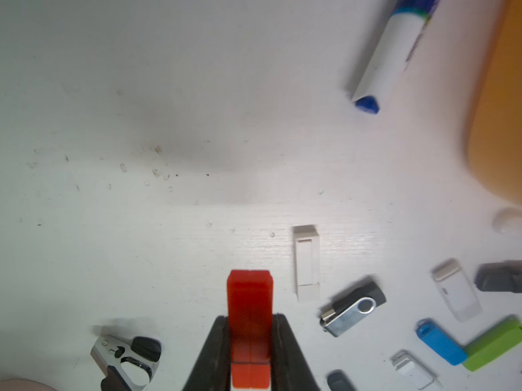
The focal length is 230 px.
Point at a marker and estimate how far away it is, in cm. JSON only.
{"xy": [384, 66], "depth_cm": 11.8}
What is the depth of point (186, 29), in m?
0.127
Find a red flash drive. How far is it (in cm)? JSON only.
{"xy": [250, 295], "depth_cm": 8.1}
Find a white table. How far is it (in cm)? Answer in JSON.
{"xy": [110, 104], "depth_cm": 13.9}
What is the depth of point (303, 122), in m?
0.143
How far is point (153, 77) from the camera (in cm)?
13.4
